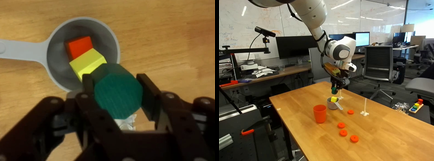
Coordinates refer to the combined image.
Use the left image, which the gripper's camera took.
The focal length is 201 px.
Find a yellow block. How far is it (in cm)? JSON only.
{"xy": [88, 62], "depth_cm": 21.7}
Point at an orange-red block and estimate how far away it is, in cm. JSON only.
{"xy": [80, 46], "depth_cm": 24.1}
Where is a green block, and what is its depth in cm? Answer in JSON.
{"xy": [117, 98], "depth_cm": 15.6}
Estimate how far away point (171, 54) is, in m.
0.317
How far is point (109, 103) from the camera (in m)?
0.157
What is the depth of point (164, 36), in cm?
30.9
